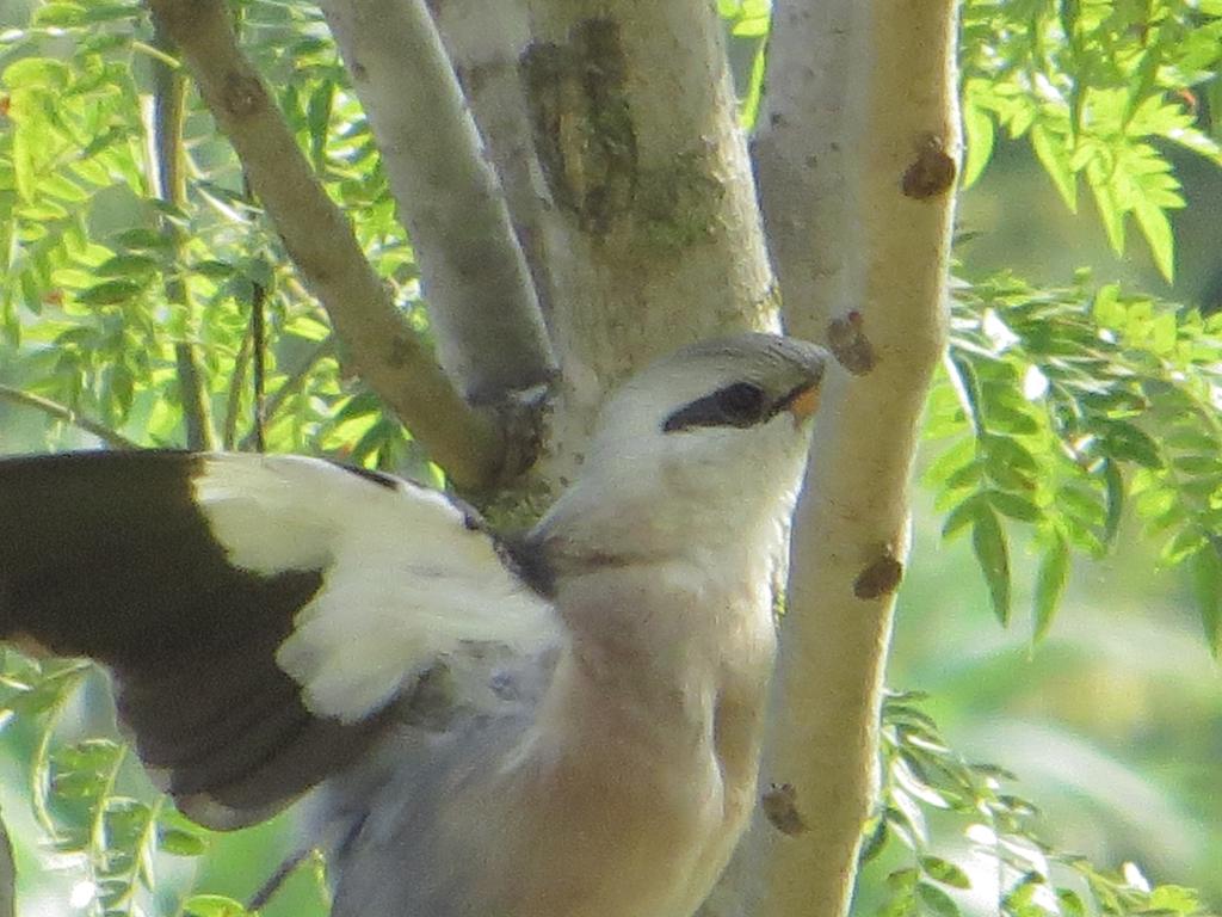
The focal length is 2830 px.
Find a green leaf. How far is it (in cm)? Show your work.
Location: (993, 560)
Endpoints: (982, 508), (1005, 625)
Span in pixels = √((1005 - 982)² + (625 - 508)²) = 119 px
Physical span ≈ 2.1 cm
Distance = focal length · physical span / span in pixels = 2830 · 2.1 / 119 = 49.9 cm
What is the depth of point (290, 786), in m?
0.496
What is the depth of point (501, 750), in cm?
49.1
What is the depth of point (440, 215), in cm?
54.5
